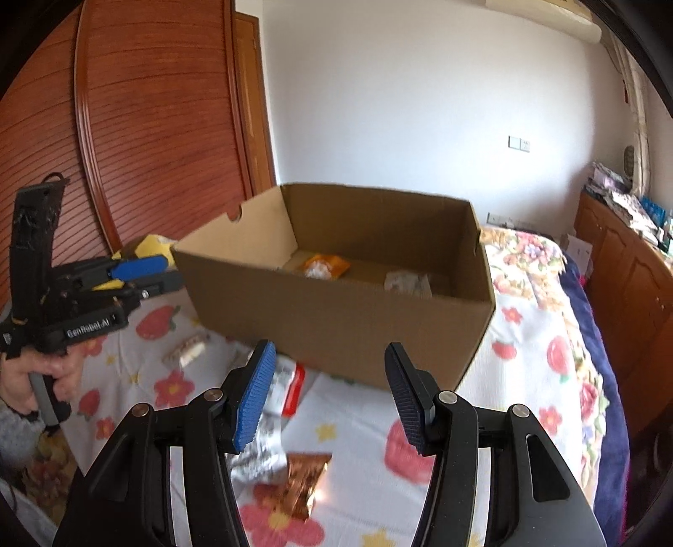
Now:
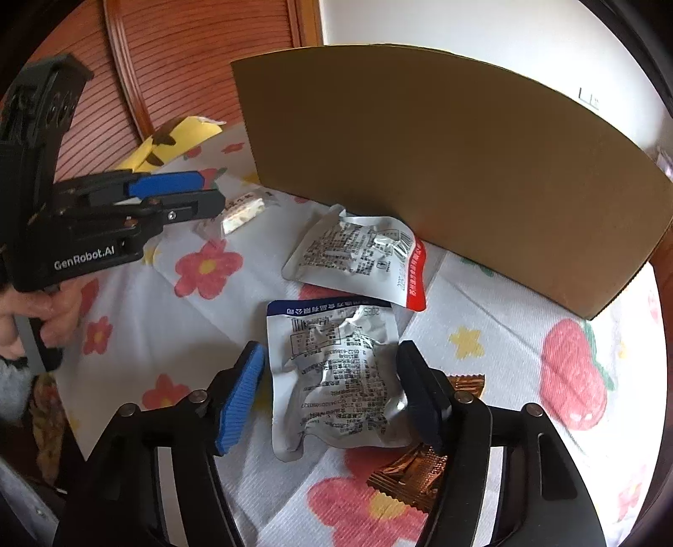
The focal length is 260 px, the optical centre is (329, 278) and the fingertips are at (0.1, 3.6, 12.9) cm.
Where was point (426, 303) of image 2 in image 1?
[298, 411]
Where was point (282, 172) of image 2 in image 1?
[216, 315]
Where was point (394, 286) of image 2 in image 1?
[274, 404]
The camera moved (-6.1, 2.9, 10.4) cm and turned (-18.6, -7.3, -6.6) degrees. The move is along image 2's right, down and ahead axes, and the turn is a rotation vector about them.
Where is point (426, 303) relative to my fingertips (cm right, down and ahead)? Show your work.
In image 1: (298, 411)
Lens distortion: too large to triangulate
Depth by eye ≈ 13.3 cm
Right of the camera ≈ 5.2 cm
Down from the camera ≈ 1.3 cm
From the fingertips = (right, down, depth) − fingertips = (5.2, 1.3, 13.3) − (0.1, 3.6, 12.9) = (5.1, -2.3, 0.4) cm
If I closed now, would that point be between the fingertips? no
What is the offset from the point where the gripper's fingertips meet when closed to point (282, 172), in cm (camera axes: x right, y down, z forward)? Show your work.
In image 1: (216, 315)
Lens distortion: too large to triangulate
Depth by eye ≈ 19.7 cm
Right of the camera ≈ -3.9 cm
Down from the camera ≈ -8.7 cm
From the fingertips = (right, down, depth) − fingertips = (-3.9, -8.7, 19.7) − (0.1, 3.6, 12.9) = (-4.0, -12.3, 6.8) cm
If I closed now, would that point be between the fingertips? no
